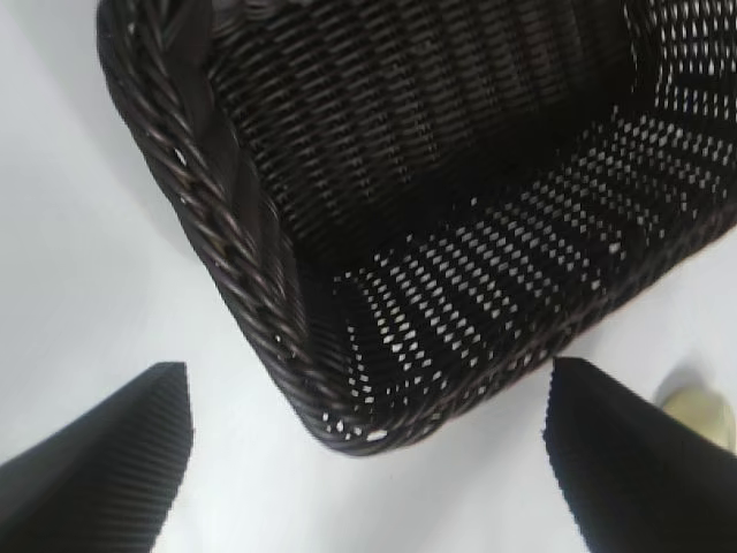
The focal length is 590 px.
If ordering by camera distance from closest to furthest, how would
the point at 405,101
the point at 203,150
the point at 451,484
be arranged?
the point at 203,150, the point at 405,101, the point at 451,484

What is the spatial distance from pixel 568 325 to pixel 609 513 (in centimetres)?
17.9

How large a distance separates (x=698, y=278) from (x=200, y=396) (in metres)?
0.429

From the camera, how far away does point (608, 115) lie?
0.369 m

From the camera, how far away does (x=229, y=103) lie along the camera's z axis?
0.900 ft

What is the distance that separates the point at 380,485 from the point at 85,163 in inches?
11.45

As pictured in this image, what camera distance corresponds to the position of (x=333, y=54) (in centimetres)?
28.9

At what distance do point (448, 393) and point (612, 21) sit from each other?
24.9 centimetres

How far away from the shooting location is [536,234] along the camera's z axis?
0.324m

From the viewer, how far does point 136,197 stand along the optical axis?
276 millimetres

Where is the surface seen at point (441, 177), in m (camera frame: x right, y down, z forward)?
(0.036, -0.046, 0.325)

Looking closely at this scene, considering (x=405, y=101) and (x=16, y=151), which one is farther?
(x=405, y=101)

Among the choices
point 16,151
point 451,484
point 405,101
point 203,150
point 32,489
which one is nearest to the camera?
point 32,489

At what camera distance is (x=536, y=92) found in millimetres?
344

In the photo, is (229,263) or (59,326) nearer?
(229,263)

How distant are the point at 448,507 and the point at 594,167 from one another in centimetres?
27.5

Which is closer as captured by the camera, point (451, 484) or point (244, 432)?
point (244, 432)

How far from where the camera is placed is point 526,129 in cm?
34.7

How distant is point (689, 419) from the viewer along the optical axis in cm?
54.7

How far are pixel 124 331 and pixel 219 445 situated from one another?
83mm

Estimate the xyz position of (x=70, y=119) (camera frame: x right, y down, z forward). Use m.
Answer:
(-0.131, -0.062, 0.258)

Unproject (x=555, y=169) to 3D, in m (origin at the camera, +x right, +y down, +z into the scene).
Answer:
(0.108, -0.055, 0.358)

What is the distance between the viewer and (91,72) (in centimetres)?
25.7
